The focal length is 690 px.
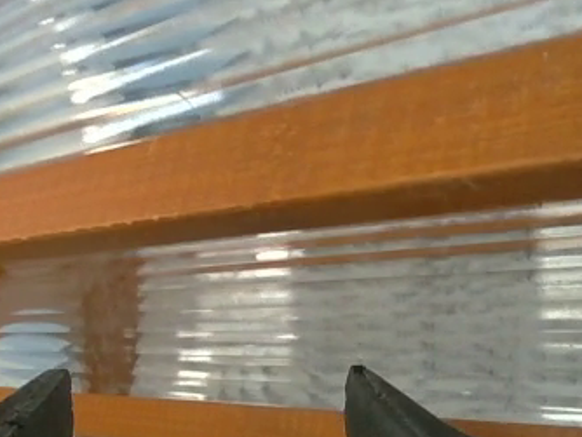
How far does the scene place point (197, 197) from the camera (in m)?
0.14

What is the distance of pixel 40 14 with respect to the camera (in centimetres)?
20.0

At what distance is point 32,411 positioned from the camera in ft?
0.36

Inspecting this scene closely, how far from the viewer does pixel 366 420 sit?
0.13 m

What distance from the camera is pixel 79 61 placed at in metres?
0.20

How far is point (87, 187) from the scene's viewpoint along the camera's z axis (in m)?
0.16
